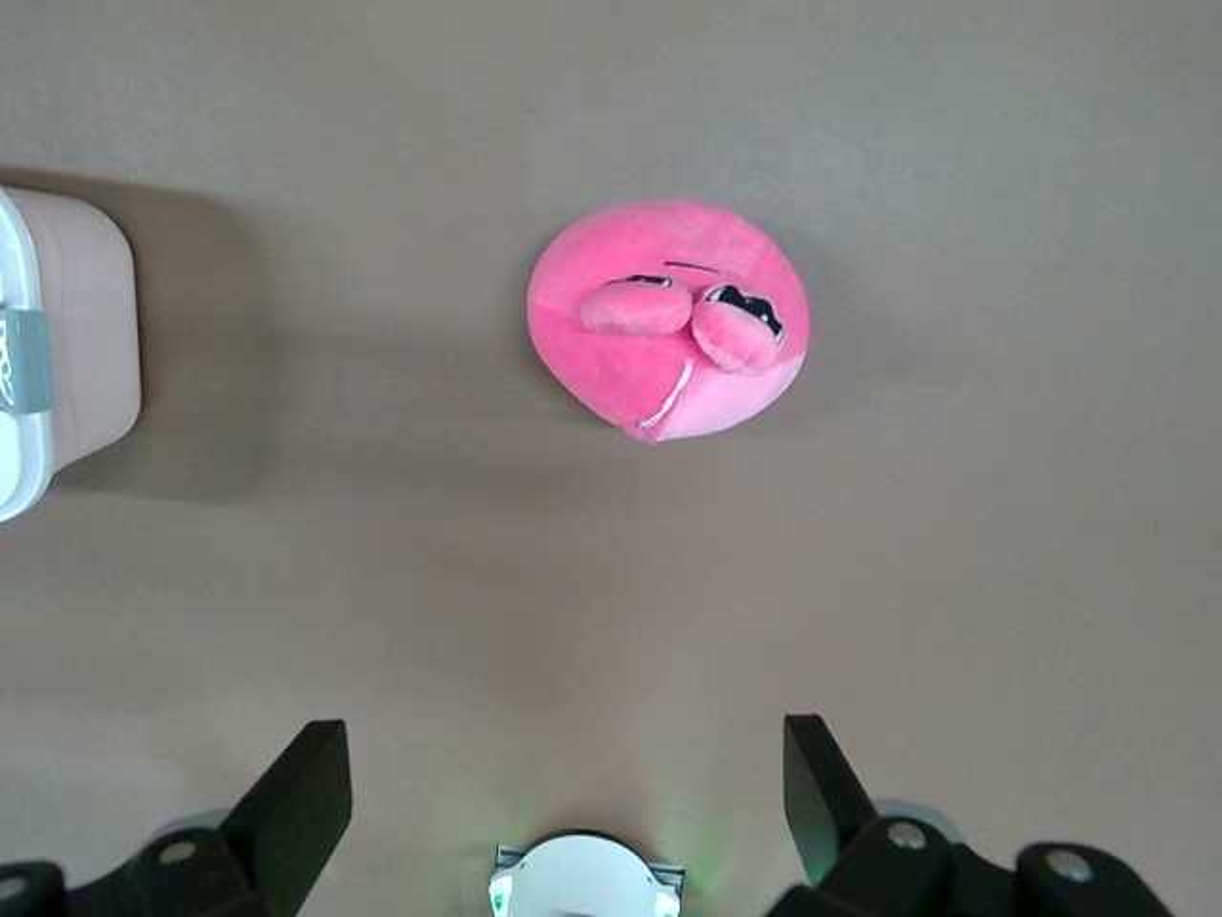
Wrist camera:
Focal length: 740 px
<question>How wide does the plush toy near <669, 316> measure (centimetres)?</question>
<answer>18.2 cm</answer>
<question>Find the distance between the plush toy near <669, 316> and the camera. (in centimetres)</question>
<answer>39.6 cm</answer>
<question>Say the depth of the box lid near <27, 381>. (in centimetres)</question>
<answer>45.9 cm</answer>
